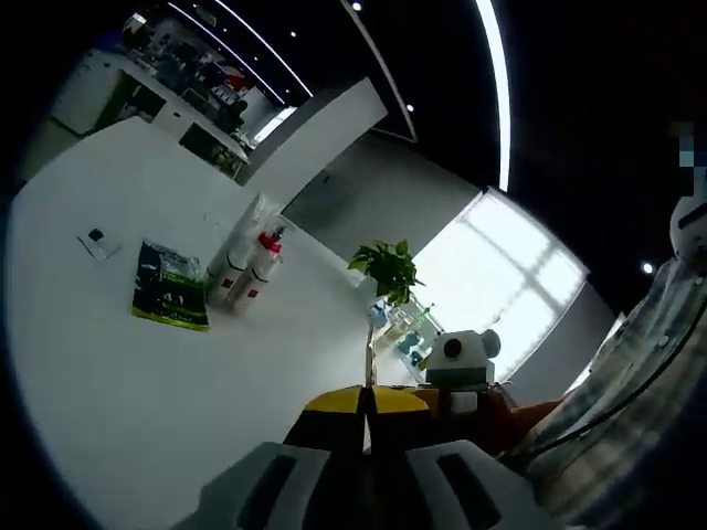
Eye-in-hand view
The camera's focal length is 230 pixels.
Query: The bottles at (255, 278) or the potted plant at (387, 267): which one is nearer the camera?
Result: The bottles.
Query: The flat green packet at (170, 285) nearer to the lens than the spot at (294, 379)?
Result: Yes.
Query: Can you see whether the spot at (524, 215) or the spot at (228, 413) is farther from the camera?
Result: The spot at (524, 215).
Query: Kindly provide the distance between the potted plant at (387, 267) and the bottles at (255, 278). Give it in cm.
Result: 87.8 centimeters.
